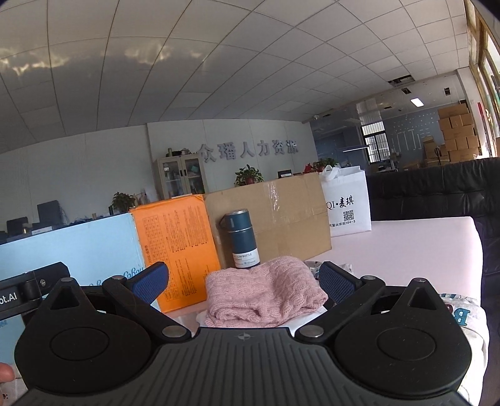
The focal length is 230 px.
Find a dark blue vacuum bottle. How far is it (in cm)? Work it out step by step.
Position in the image: (238, 224)
Edge pixels: (231, 242), (254, 236)
Size in pixels = sqrt((254 - 231)**2 + (242 - 236)**2) = 24 px
Actual size ~ 6.1 cm
Distance = focal length * actual size / size in pixels = 230 * 6.1 / 24 = 58.5 cm
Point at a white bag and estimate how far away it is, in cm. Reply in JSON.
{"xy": [344, 186], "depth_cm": 85.6}
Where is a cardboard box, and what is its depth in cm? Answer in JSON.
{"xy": [289, 216], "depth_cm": 74.1}
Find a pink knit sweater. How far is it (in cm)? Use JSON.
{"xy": [280, 289], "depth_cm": 42.7}
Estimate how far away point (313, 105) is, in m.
4.70
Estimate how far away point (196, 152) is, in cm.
406.6
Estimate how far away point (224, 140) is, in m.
4.69
